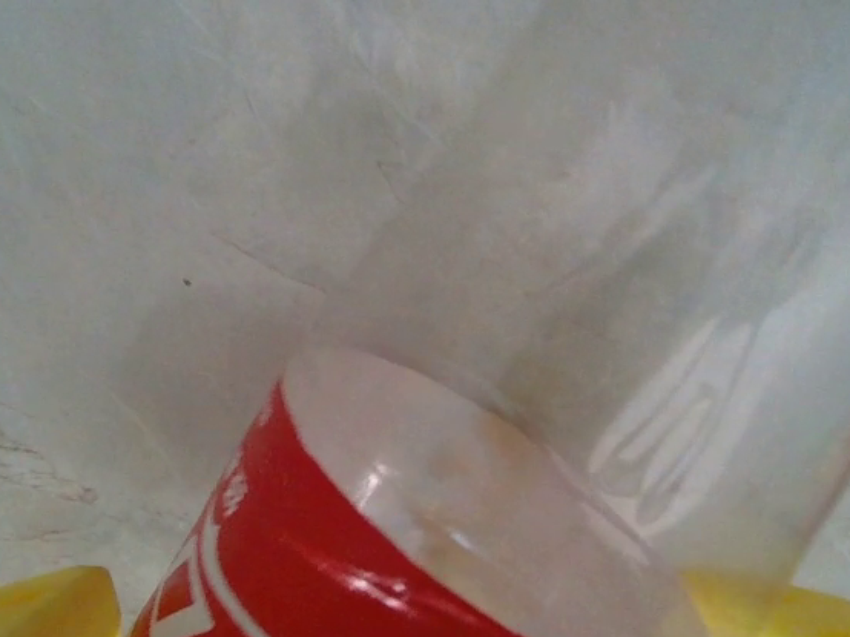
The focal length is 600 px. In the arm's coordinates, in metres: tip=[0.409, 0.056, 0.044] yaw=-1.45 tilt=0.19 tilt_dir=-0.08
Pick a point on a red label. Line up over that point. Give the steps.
Red label: pixel (290, 622)
Going straight down, the gripper lands at: (384, 522)
Error right in the picture ≈ -0.010 m
Error up in the picture ≈ 0.021 m (measured in the arm's xy plane; from this camera angle, the point appears below the landing spot)
Picture right, in the arm's axes = (cos(yaw), sin(yaw)) = (cos(-1.45), sin(-1.45)) = (0.121, -0.993)
Picture up, in the arm's axes = (-sin(yaw), cos(yaw)) = (0.993, 0.121)
Move = error right × picture right + error up × picture up = -0.010 × (0.121, -0.993) + 0.021 × (0.993, 0.121) = (0.020, 0.012) m
Goal = tip + move = (0.409, 0.056) + (0.020, 0.012) = (0.429, 0.068) m
Distance to move = √(0.020² + 0.012²) = 0.023 m
Lined up before moving (within 0.02 m)? 0.023 ≥ 0.02, so no
